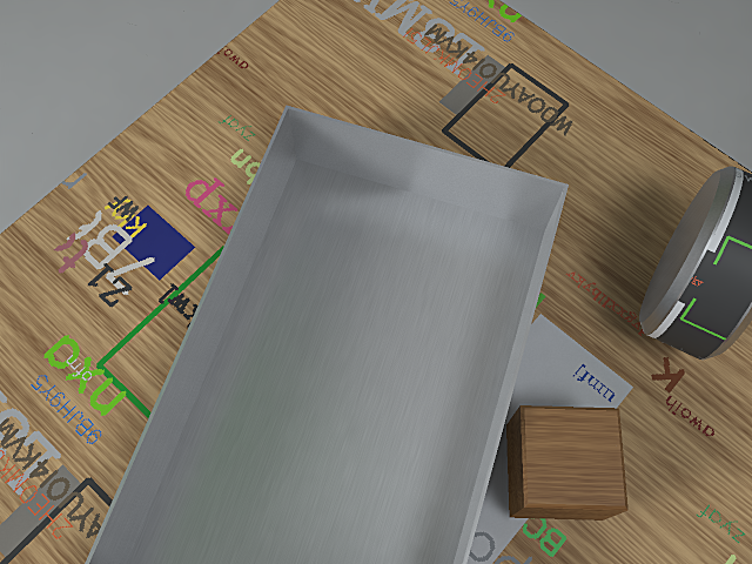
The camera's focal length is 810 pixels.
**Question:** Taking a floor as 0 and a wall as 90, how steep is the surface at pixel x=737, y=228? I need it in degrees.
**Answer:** 8

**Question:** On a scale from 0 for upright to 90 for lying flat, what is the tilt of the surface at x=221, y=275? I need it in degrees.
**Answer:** 1

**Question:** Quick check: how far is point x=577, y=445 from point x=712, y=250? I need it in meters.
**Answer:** 0.10

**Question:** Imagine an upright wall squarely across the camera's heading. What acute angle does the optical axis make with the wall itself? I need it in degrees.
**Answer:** 22

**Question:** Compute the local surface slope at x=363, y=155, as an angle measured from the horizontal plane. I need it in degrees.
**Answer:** 90

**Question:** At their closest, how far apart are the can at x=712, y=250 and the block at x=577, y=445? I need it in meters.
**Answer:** 0.04

